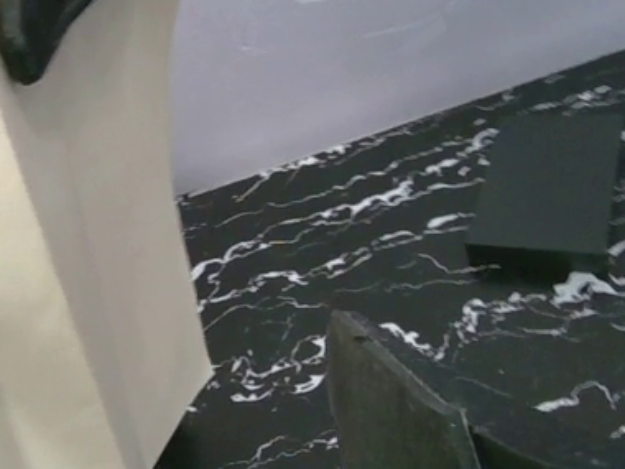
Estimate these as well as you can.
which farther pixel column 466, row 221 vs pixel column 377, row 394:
Pixel column 466, row 221
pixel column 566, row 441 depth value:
8.2 cm
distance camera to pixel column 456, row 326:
59.5 cm
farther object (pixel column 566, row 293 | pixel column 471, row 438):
Pixel column 566, row 293
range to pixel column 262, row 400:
59.0 cm
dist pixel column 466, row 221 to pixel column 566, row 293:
11.1 cm
